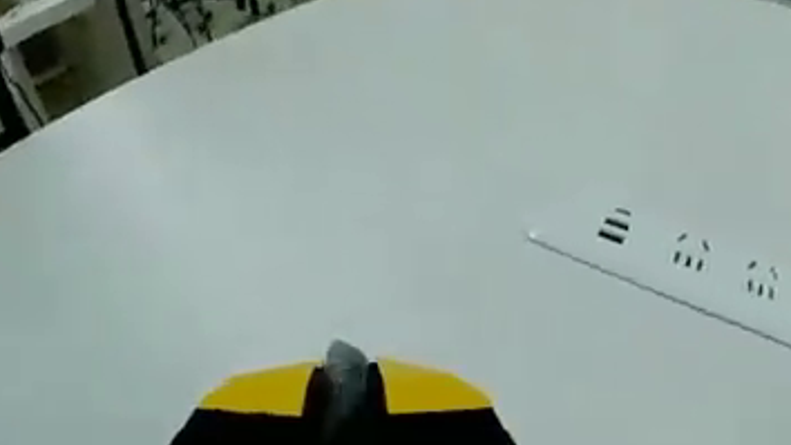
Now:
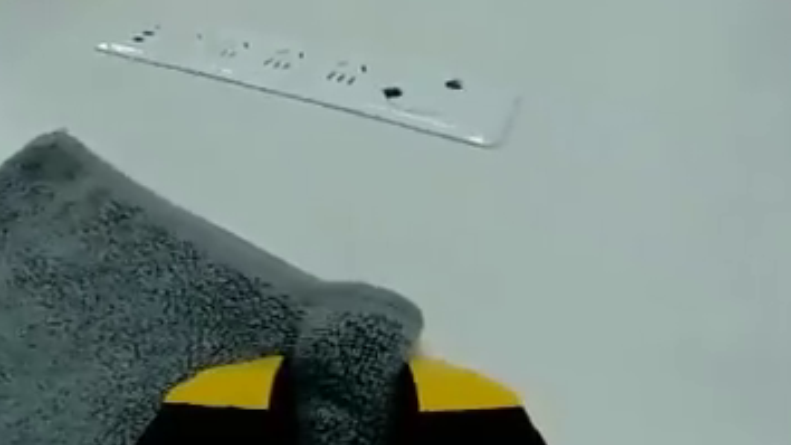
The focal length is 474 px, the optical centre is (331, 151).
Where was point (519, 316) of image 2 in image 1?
out of view
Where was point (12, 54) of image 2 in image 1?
[337, 209]
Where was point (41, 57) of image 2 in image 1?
[416, 235]
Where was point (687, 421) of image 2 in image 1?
out of view
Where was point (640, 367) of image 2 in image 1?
out of view
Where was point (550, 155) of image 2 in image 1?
out of view
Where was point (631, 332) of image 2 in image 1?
out of view
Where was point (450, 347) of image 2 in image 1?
out of view
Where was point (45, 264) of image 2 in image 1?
out of view
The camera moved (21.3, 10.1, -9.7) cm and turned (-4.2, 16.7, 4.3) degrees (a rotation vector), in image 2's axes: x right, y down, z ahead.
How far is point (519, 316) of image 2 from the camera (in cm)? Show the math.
In image 1: out of view, so can't triangulate
Depth by eye ≈ 13.7 cm
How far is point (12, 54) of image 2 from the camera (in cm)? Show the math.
In image 1: (337, 209)
Lens distortion: too large to triangulate
Depth by eye ≈ 34.3 cm
